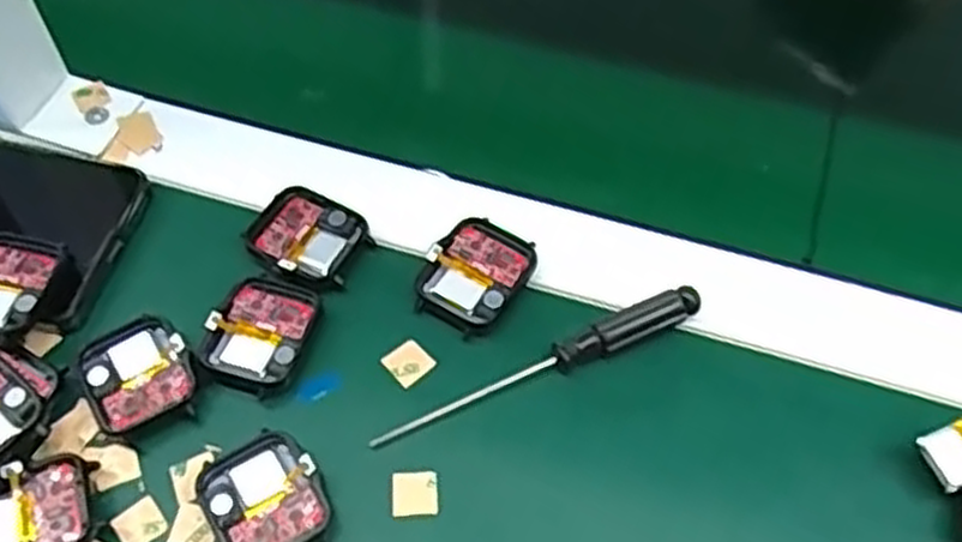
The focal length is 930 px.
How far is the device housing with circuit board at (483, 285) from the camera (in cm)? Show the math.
Edges: (500, 227), (445, 321)
Physical size across the view ≈ 4.3 cm
Size in pixels = sqrt((500 - 445)^2 + (321 - 227)^2) = 109 px
Distance from the camera = focal length * physical size / size in pixels = 930 * 4.3 / 109 = 36.7 cm
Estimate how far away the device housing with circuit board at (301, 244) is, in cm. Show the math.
Edges: (252, 223), (344, 288)
Physical size across the view ≈ 4.6 cm
Size in pixels = sqrt((344 - 252)^2 + (288 - 223)^2) = 113 px
Distance from the camera = focal length * physical size / size in pixels = 930 * 4.6 / 113 = 37.9 cm
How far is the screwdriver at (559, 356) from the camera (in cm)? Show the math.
Edges: (368, 445), (698, 295)
Physical size across the view ≈ 13.4 cm
Size in pixels = sqrt((698 - 368)^2 + (445 - 295)^2) = 362 px
Distance from the camera = focal length * physical size / size in pixels = 930 * 13.4 / 362 = 34.4 cm
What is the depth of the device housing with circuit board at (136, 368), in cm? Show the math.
Edges: (82, 387), (192, 356)
Physical size across the view ≈ 4.2 cm
Size in pixels = sqrt((192 - 82)^2 + (387 - 356)^2) = 114 px
Distance from the camera = focal length * physical size / size in pixels = 930 * 4.2 / 114 = 34.3 cm
